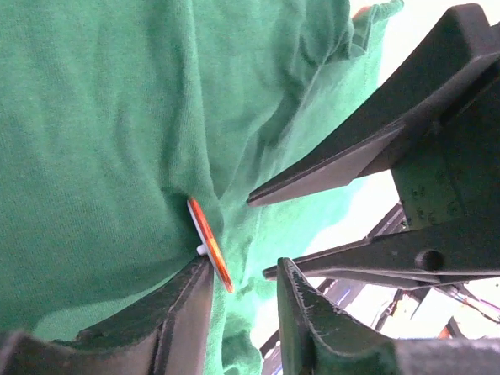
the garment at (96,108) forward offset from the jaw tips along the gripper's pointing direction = 1.9 cm
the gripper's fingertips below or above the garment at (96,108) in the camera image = Below
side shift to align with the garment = Left: 4.6 cm
